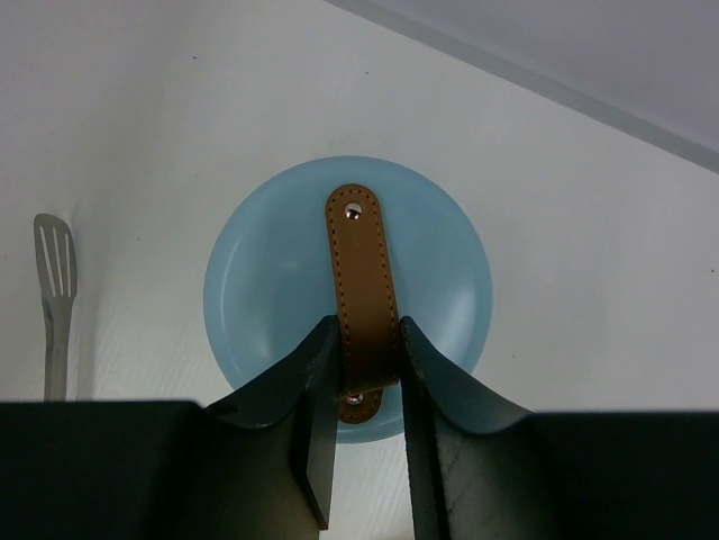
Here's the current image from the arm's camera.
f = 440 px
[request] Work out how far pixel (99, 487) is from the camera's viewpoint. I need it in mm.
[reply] 31 mm.
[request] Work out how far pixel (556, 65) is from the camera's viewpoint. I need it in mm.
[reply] 374 mm.
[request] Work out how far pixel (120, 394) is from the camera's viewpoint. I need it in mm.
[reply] 299 mm.
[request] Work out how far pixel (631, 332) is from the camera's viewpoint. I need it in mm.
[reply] 361 mm.
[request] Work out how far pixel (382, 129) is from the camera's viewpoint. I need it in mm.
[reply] 346 mm.
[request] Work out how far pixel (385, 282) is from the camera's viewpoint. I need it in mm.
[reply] 146 mm.
